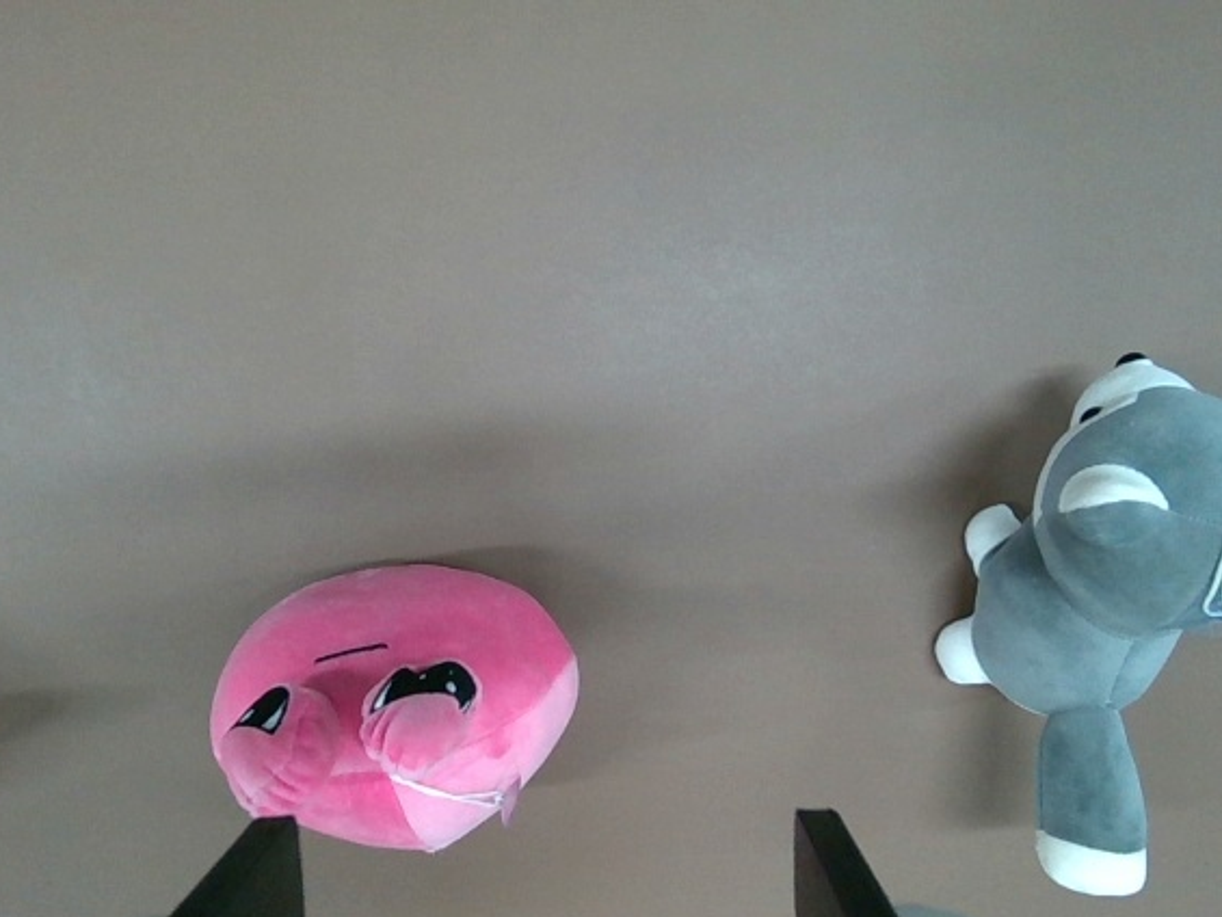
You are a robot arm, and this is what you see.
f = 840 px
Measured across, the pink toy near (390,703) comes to 16.8 cm.
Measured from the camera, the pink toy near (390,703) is 33.4 cm away.
